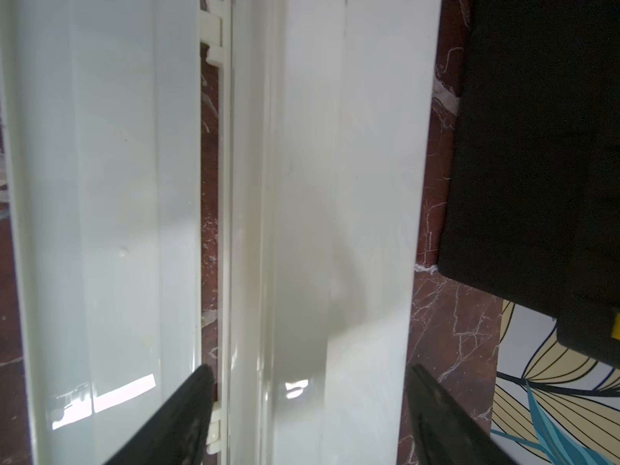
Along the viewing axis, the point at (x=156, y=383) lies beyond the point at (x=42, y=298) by 2.9 cm.
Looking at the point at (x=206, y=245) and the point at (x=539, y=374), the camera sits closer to the point at (x=206, y=245).
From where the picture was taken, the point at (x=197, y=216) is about 15.4 cm away.
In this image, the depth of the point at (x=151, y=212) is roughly 14.3 cm.
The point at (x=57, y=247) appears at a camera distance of 12.7 cm.
